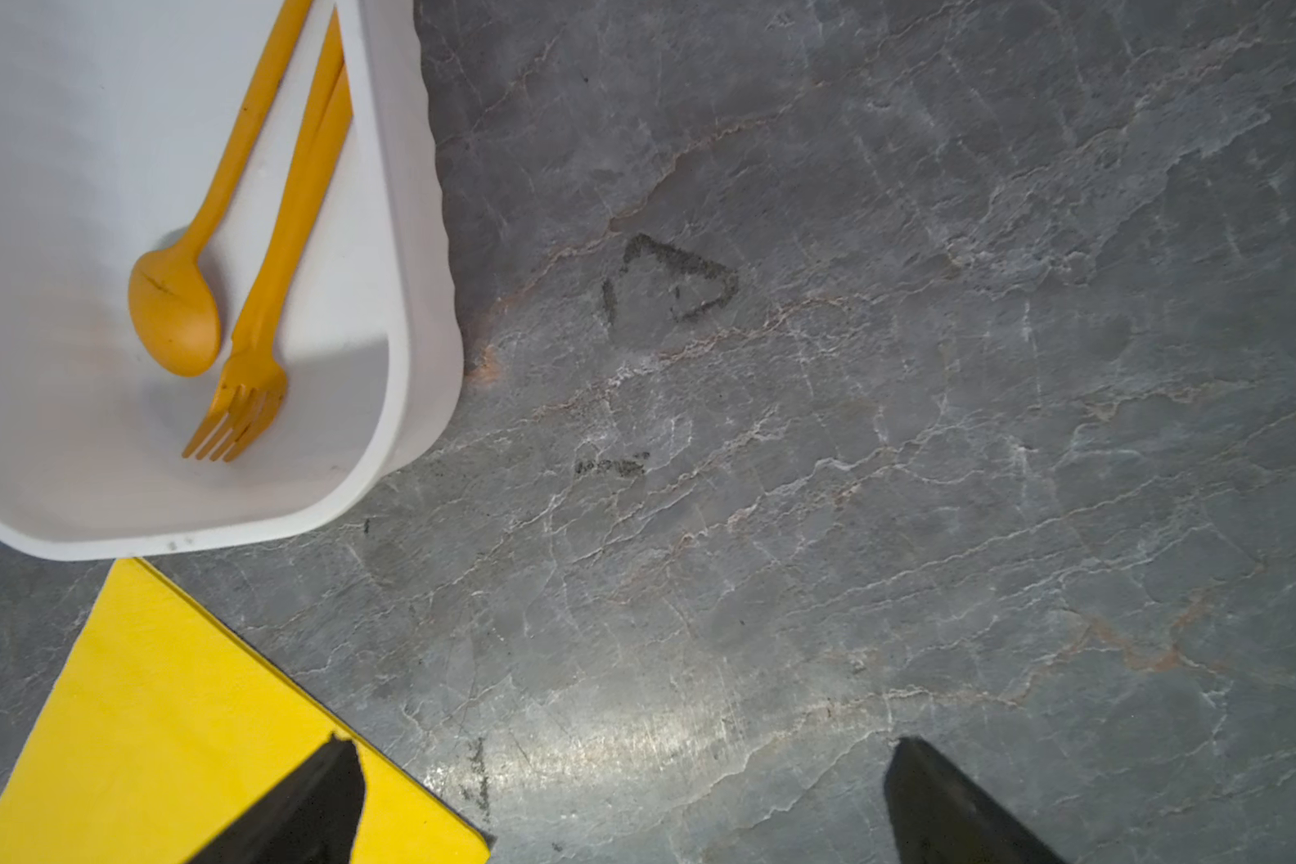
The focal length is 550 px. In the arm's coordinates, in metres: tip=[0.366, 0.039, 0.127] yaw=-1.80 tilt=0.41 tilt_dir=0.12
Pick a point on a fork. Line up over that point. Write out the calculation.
Fork: pixel (250, 391)
Going straight down, the gripper lands at: (660, 572)
Gap right in the image ≈ -0.154 m
Gap up in the image ≈ 0.065 m
Image right, in the arm's axes = (cos(yaw), sin(yaw)) = (cos(-1.80), sin(-1.80)) = (-0.227, -0.974)
Image up, in the arm's axes = (-sin(yaw), cos(yaw)) = (0.974, -0.227)
Move = gap right · image right + gap up · image up = -0.154 · (-0.227, -0.974) + 0.065 · (0.974, -0.227) = (0.098, 0.135) m
New position = tip + move = (0.366, 0.039) + (0.098, 0.135) = (0.464, 0.174) m
Distance to move = √(0.098² + 0.135²) = 0.167 m
Lined up before moving (within 0.02 m)? 0.167 ≥ 0.02, so no
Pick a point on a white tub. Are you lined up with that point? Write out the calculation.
White tub: pixel (38, 109)
Going straight down, the gripper lands at: (660, 572)
Gap right in the image ≈ -0.213 m
Gap up in the image ≈ 0.155 m
Image right, in the arm's axes = (cos(yaw), sin(yaw)) = (cos(-1.80), sin(-1.80)) = (-0.227, -0.974)
Image up, in the arm's axes = (-sin(yaw), cos(yaw)) = (0.974, -0.227)
Move = gap right · image right + gap up · image up = -0.213 · (-0.227, -0.974) + 0.155 · (0.974, -0.227) = (0.199, 0.172) m
New position = tip + move = (0.366, 0.039) + (0.199, 0.172) = (0.565, 0.211) m
Distance to move = √(0.199² + 0.172²) = 0.263 m
Lined up (within 0.02 m)? 0.263 ≥ 0.02, so no
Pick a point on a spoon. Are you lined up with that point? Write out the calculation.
Spoon: pixel (174, 309)
Going straight down, the gripper lands at: (660, 572)
Gap right in the image ≈ -0.181 m
Gap up in the image ≈ 0.093 m
Image right, in the arm's axes = (cos(yaw), sin(yaw)) = (cos(-1.80), sin(-1.80)) = (-0.227, -0.974)
Image up, in the arm's axes = (-sin(yaw), cos(yaw)) = (0.974, -0.227)
Move = gap right · image right + gap up · image up = -0.181 · (-0.227, -0.974) + 0.093 · (0.974, -0.227) = (0.132, 0.155) m
New position = tip + move = (0.366, 0.039) + (0.132, 0.155) = (0.498, 0.194) m
Distance to move = √(0.132² + 0.155²) = 0.204 m
Lined up (within 0.02 m)? 0.204 ≥ 0.02, so no
